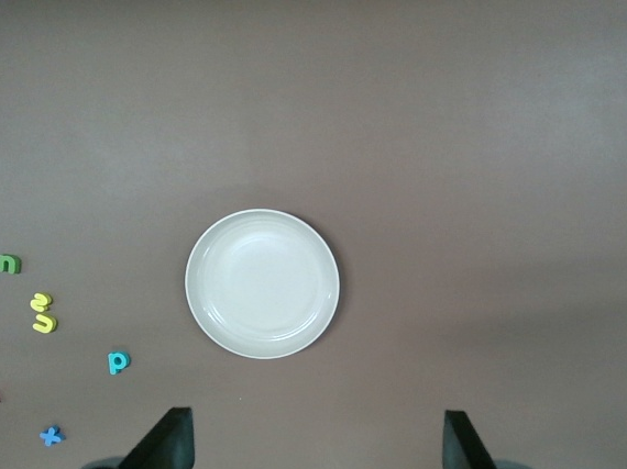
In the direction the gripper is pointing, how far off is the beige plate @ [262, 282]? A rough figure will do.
41 cm

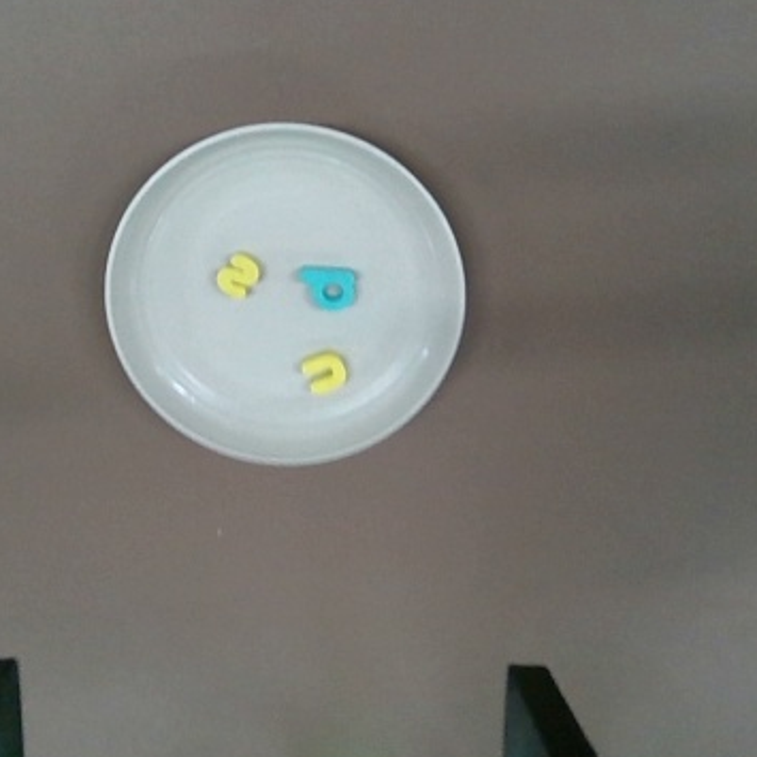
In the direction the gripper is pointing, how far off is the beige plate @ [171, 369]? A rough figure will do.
33 cm

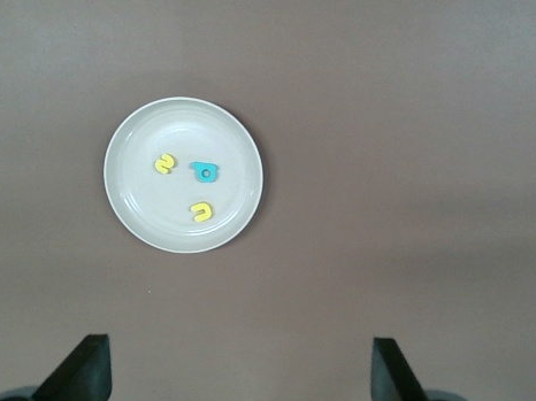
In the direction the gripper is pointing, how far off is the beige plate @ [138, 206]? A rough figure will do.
42 cm

